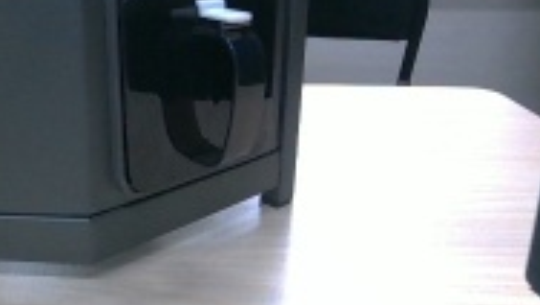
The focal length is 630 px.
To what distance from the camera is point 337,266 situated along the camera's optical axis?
0.719ft

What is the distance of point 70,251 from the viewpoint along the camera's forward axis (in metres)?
0.190

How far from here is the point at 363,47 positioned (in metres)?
1.179

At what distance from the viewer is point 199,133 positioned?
201 mm

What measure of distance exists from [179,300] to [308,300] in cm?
4.0

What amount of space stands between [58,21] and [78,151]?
0.038 metres

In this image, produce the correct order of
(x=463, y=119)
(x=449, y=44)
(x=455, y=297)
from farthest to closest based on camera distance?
(x=449, y=44)
(x=463, y=119)
(x=455, y=297)

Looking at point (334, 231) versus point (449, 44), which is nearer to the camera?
point (334, 231)

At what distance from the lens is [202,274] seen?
0.683ft

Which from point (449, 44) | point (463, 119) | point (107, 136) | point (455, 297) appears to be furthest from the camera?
point (449, 44)

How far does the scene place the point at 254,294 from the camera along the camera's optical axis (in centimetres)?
19.8

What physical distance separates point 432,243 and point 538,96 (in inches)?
63.24

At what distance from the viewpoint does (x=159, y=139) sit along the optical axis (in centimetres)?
19.4

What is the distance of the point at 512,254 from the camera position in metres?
0.236

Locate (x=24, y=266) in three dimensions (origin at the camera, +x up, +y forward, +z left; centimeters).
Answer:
(-3.9, 20.5, 8.3)

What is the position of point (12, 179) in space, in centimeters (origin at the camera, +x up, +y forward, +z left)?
(-0.8, 18.2, 7.8)

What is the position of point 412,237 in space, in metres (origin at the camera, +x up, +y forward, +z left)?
(-0.031, 0.245, -0.052)

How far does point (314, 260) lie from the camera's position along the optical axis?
22.2 centimetres

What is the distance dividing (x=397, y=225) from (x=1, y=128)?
0.153 metres

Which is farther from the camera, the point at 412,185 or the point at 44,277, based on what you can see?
the point at 412,185

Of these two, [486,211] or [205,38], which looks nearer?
[205,38]

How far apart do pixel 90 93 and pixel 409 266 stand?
12.3cm

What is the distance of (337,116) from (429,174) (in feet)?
0.329
